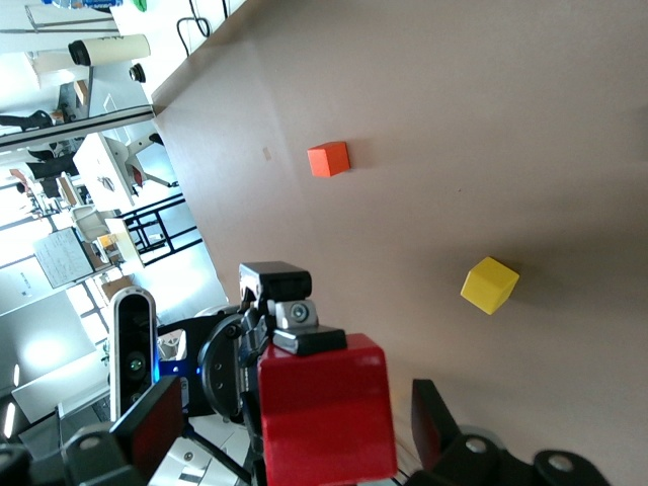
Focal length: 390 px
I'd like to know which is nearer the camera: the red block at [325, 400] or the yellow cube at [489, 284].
red block
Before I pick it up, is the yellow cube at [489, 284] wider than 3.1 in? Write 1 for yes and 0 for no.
0
